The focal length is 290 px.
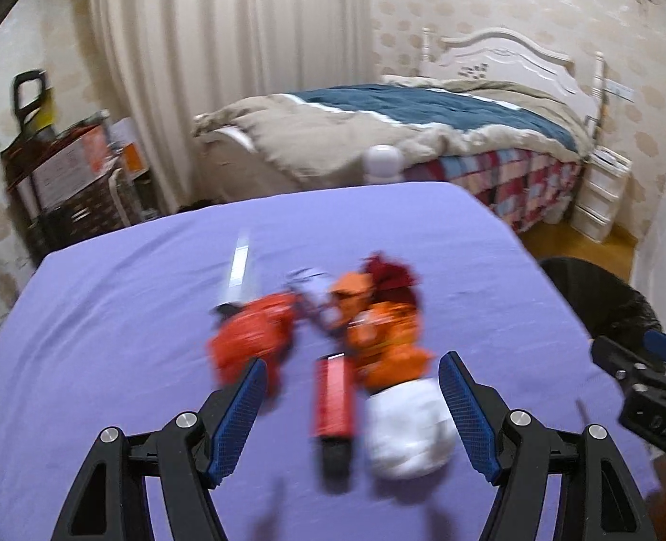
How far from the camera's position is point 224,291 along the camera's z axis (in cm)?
22.3

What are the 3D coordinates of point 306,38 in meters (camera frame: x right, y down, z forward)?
(-0.228, -1.704, 1.649)

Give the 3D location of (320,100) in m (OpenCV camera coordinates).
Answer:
(-0.060, -0.687, 1.039)

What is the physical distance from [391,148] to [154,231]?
368 millimetres

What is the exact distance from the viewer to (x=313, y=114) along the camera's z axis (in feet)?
2.463

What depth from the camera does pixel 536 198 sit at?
0.943 m

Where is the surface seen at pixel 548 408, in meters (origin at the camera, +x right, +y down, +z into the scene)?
(0.137, 0.087, 0.134)

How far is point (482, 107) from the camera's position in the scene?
106.0cm

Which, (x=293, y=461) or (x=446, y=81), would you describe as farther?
(x=446, y=81)

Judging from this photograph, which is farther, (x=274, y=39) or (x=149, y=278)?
(x=274, y=39)

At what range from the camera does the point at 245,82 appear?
1602 mm

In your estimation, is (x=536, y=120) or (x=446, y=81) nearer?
(x=536, y=120)

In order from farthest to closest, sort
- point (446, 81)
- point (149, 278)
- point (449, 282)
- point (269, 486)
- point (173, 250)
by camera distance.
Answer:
point (446, 81) > point (173, 250) > point (149, 278) > point (449, 282) > point (269, 486)

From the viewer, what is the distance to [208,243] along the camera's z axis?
0.325 metres

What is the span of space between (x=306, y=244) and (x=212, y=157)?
139.0 cm

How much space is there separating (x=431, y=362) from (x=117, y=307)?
1.004 ft

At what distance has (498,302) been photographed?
21.1cm

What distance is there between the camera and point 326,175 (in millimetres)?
484

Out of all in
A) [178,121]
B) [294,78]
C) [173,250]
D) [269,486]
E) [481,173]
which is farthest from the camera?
[294,78]

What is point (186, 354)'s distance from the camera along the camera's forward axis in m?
0.202

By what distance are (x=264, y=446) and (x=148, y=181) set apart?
73.50 inches

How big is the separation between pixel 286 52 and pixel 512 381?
223.7 centimetres

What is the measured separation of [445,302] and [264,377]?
0.525 feet
